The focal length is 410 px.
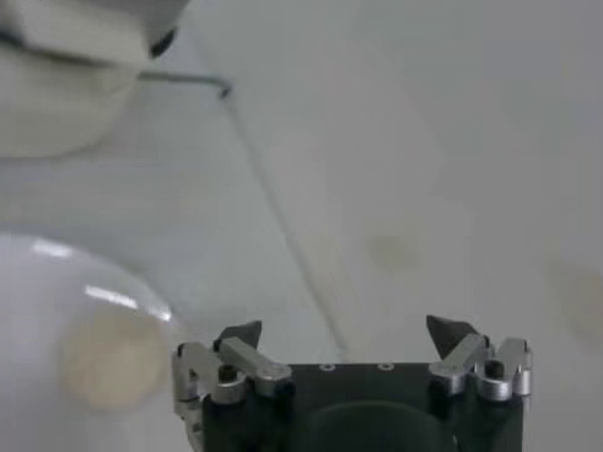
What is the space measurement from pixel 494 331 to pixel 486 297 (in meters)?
0.040

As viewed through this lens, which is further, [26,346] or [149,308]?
[149,308]

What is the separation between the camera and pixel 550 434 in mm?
429

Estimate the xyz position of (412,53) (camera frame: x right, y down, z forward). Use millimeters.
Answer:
(127, -198, 459)

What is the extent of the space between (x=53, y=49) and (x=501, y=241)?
1.411 ft

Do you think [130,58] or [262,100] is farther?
[262,100]

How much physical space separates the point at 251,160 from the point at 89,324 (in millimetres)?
345

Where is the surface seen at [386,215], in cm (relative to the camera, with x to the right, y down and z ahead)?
(10.8, -1.3, 51.0)

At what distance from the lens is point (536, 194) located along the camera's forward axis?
15.84 inches

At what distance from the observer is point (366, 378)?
0.155m

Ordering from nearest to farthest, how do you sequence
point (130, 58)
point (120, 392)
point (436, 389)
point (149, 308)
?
1. point (436, 389)
2. point (130, 58)
3. point (120, 392)
4. point (149, 308)

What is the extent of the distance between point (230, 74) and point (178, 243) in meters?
0.297

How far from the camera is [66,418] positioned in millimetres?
326

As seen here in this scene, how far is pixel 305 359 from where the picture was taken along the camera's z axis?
1.716ft

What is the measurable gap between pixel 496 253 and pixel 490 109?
0.510 feet

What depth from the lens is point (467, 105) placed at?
431mm

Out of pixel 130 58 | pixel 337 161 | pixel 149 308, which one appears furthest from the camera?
pixel 337 161

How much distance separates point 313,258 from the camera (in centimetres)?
59.1

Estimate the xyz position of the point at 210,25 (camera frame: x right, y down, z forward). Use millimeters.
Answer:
(-143, -317, 654)

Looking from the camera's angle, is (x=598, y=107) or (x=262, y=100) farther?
(x=262, y=100)

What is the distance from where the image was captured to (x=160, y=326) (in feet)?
1.326

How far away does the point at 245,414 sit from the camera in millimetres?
138

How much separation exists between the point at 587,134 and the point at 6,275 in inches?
20.81
